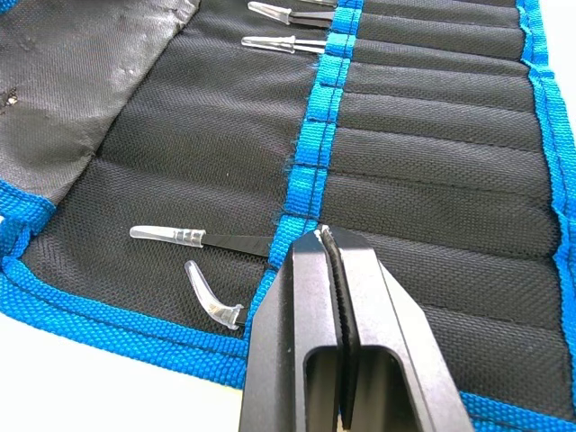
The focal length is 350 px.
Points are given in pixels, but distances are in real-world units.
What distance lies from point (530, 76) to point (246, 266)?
5.16 inches

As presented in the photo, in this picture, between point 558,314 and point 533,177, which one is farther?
point 533,177

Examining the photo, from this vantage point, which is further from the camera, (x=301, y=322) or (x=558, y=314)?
(x=558, y=314)

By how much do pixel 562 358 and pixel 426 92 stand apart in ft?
0.32

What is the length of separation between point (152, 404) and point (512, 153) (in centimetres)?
13.0

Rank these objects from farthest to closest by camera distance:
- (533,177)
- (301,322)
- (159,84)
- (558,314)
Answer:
(159,84), (533,177), (558,314), (301,322)

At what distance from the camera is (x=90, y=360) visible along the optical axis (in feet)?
0.29

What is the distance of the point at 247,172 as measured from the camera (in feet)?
0.39

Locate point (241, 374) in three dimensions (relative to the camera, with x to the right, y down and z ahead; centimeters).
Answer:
(-1.1, 3.9, 8.6)

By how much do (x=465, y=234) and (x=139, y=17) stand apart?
157 millimetres

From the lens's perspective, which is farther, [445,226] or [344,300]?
[445,226]

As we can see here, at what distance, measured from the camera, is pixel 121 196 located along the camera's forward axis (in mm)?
115

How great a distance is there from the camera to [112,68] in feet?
0.46

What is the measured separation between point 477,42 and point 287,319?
15.1 cm

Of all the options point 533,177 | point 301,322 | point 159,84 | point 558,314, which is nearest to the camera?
point 301,322

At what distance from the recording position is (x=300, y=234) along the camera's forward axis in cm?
10.4

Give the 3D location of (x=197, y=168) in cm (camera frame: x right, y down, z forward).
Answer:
(-3.0, -1.5, 12.0)

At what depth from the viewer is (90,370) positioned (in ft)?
0.29

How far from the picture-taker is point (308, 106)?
0.13 meters

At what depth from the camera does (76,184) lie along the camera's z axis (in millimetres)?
117

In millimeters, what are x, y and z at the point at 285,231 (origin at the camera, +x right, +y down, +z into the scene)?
(-1, 5, 105)

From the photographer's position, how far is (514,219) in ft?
0.34

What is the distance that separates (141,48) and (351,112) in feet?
0.30
